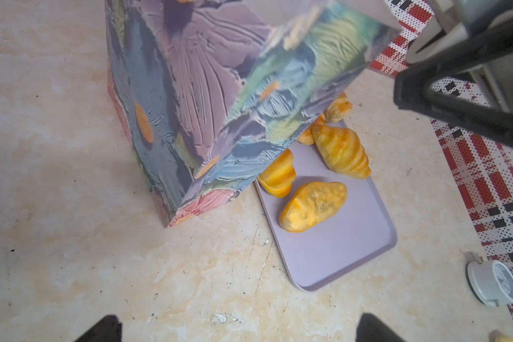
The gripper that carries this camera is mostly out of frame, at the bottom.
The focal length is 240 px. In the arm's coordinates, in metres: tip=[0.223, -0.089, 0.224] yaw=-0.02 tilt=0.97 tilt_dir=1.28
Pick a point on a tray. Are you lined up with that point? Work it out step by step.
Tray: at (348, 246)
Spot straight below the gripper: (166, 322)
Offset right in the picture ≈ 0.293 m
Offset up in the picture ≈ 0.105 m
Picture right, in the arm's axes = (cos(yaw), sin(yaw)) = (cos(-0.02), sin(-0.02)) = (1.000, -0.020)
Picture up, in the arm's axes = (-sin(yaw), cos(yaw)) = (0.020, 1.000)
Move = offset right · picture right + offset up · picture up = 0.293 · (1.000, -0.020) + 0.105 · (0.020, 1.000) = (0.295, 0.099) m
Target = tip + move = (0.223, -0.089) + (0.295, 0.099) = (0.518, 0.010) m
Distance to move = √(0.295² + 0.099²) = 0.311 m
Lined up (within 0.02 m)? 0.311 ≥ 0.02, so no
